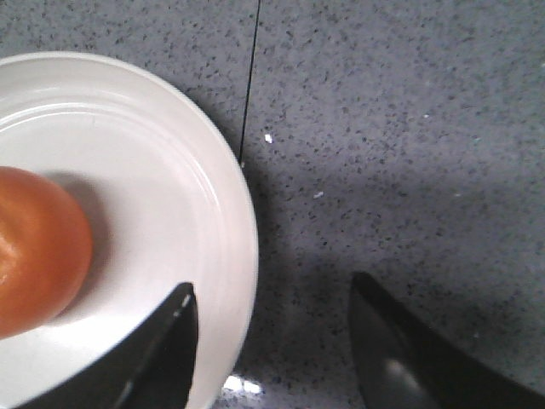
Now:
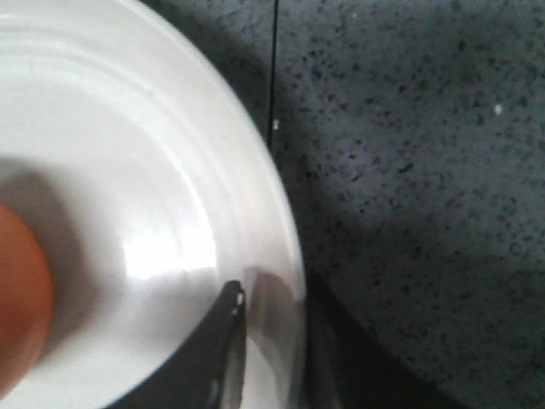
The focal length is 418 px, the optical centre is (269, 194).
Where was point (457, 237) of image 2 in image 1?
[347, 235]
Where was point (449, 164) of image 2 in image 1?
[342, 192]
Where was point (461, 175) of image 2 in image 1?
[349, 199]
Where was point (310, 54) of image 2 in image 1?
[265, 126]
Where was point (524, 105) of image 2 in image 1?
[383, 162]
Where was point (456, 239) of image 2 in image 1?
[346, 237]
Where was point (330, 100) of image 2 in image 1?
[275, 152]
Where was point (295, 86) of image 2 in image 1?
[255, 143]
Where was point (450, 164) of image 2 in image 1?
[342, 192]
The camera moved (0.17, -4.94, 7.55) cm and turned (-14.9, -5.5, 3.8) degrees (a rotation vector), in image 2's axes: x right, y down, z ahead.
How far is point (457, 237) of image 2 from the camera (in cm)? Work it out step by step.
Match in image 1: (347, 235)
Lens distortion: small
Without the rotation = (347, 235) rotated by (14.9, 5.5, -3.8) degrees = (390, 118)
Parallax in y = 118 - 237 = -119 px
Pixels from centre = 118 - 194 = -76 px
Depth = (focal length * move down - pixels from centre * move ahead) / parallax = (418 * (-4.94) - (-76) * 7.55) / (-119) = (-2064.92 - (-573.8)) / (-119) = -1491.12 / (-119) = 12.5 cm
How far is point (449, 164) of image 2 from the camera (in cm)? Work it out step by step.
Match in image 1: (342, 192)
Lens distortion: small
Without the rotation = (342, 192) rotated by (14.9, 5.5, -3.8) degrees = (384, 73)
Parallax in y = 73 - 164 = -91 px
Pixels from centre = 73 - 194 = -121 px
Depth = (focal length * move down - pixels from centre * move ahead) / parallax = (418 * (-4.94) - (-121) * 7.55) / (-91) = (-2064.92 - (-913.55)) / (-91) = -1151.37 / (-91) = 12.7 cm
